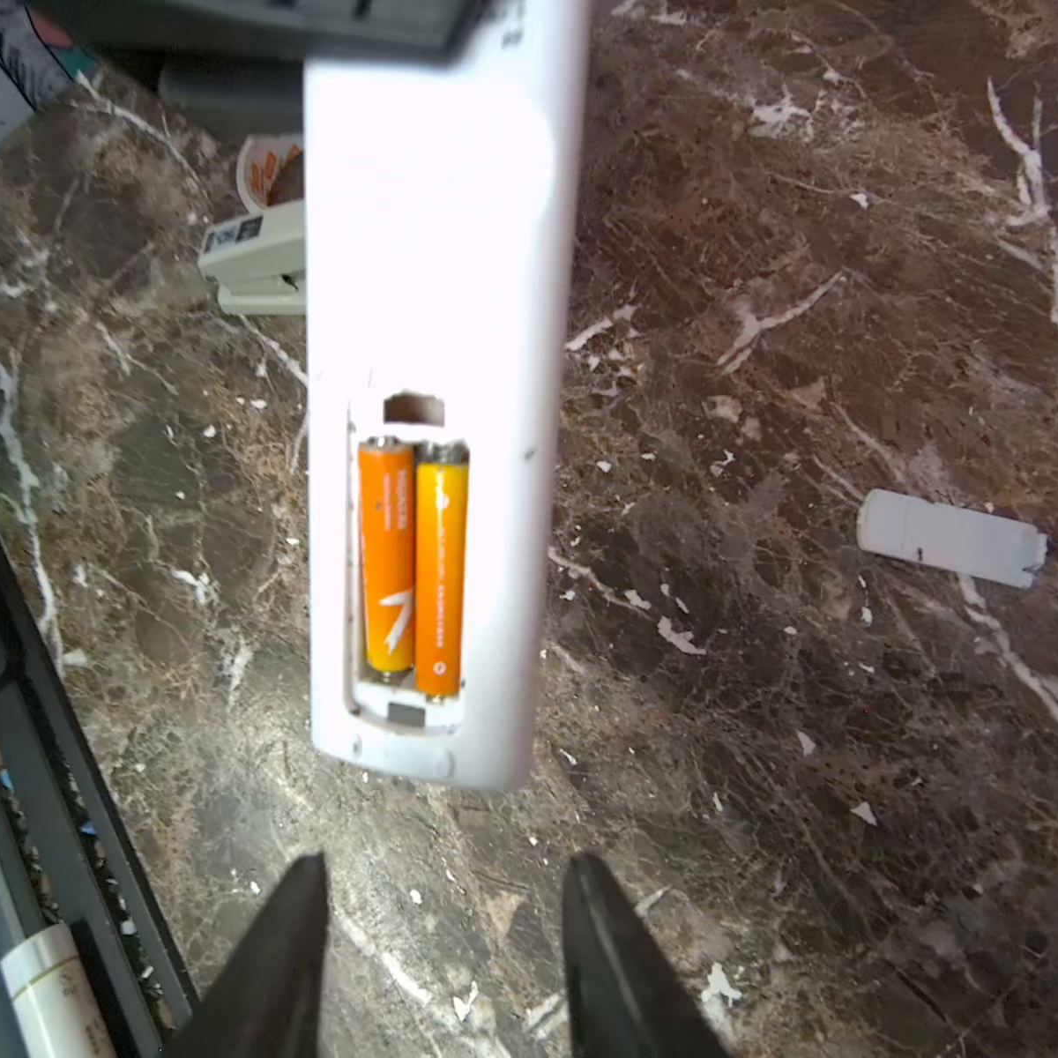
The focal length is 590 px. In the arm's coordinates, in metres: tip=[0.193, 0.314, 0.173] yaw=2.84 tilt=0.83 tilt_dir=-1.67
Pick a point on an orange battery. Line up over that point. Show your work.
Orange battery: pixel (385, 457)
Going straight down, the gripper lands at: (516, 819)
Offset right in the image ≈ -0.007 m
Offset up in the image ≈ 0.066 m
Image right, in the arm's axes = (cos(yaw), sin(yaw)) = (cos(2.84), sin(2.84)) = (-0.955, 0.297)
Image up, in the arm's axes = (-sin(yaw), cos(yaw)) = (-0.297, -0.955)
Move = offset right × image right + offset up × image up = -0.007 × (-0.955, 0.297) + 0.066 × (-0.297, -0.955) = (-0.013, -0.065) m
New position = tip + move = (0.193, 0.314) + (-0.013, -0.065) = (0.180, 0.249) m
Length of the move = √((-0.013)² + (-0.065)²) = 0.066 m
Lined up to begin with (within 0.02 m)? 0.066 ≥ 0.02, so no
